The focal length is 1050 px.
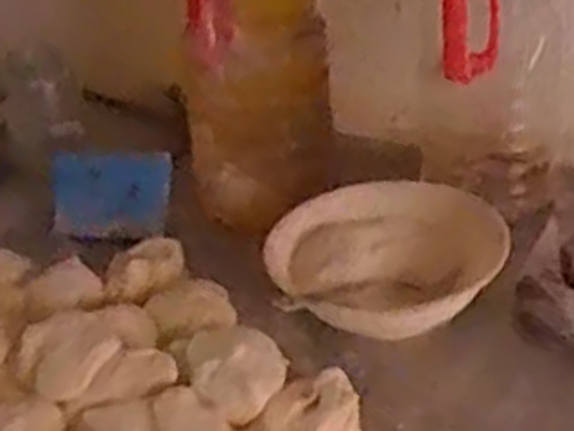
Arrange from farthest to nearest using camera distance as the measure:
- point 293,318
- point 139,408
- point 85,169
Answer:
point 85,169 → point 293,318 → point 139,408

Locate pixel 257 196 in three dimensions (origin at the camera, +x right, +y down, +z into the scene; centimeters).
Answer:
(-2.4, -1.6, 85.7)

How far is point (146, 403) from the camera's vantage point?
65.0 cm

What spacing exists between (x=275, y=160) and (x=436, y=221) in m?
0.16

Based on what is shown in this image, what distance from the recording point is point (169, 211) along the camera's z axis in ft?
2.92

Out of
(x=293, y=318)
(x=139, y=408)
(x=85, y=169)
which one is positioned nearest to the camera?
(x=139, y=408)

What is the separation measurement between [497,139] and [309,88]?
0.16m

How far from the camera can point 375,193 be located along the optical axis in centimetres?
79.3

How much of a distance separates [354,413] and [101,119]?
17.29 inches

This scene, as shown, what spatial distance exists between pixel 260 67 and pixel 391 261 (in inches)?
7.56

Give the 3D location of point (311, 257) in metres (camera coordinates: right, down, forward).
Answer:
(0.018, 0.030, 0.768)

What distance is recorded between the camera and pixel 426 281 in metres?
0.74

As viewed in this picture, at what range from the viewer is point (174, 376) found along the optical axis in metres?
0.66

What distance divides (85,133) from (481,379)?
1.482ft

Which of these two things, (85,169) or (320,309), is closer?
(320,309)

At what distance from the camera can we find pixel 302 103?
0.84 metres

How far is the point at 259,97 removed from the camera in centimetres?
82.9

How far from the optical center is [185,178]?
34.41 inches

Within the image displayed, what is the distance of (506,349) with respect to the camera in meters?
0.71

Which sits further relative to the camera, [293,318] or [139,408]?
[293,318]

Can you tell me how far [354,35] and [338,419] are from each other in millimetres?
441

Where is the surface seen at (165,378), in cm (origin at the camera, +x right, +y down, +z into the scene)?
(-7.4, 9.9, 65.5)

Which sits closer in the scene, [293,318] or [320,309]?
[320,309]
